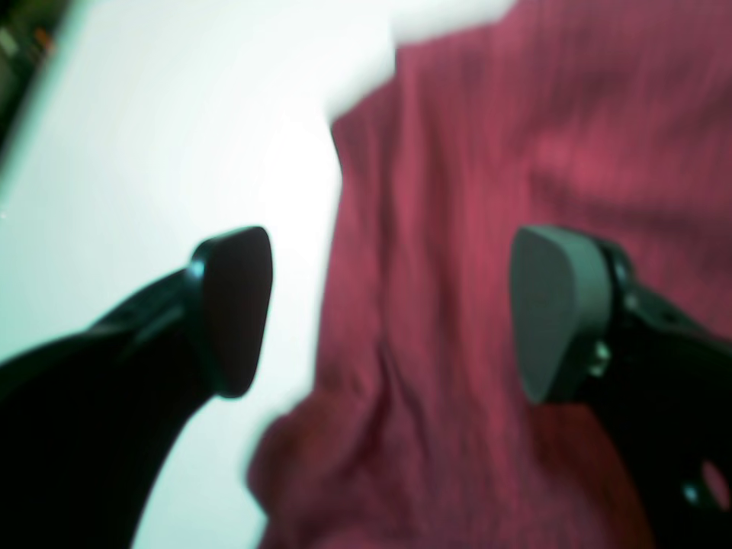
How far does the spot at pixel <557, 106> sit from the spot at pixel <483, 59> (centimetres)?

4.0 cm

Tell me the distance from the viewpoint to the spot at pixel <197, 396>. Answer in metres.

0.083 m

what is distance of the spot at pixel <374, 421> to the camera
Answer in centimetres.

14.6 cm

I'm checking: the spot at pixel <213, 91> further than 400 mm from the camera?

no

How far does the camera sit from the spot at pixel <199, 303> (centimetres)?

7.6 cm

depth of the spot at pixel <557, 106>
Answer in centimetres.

15.8 cm

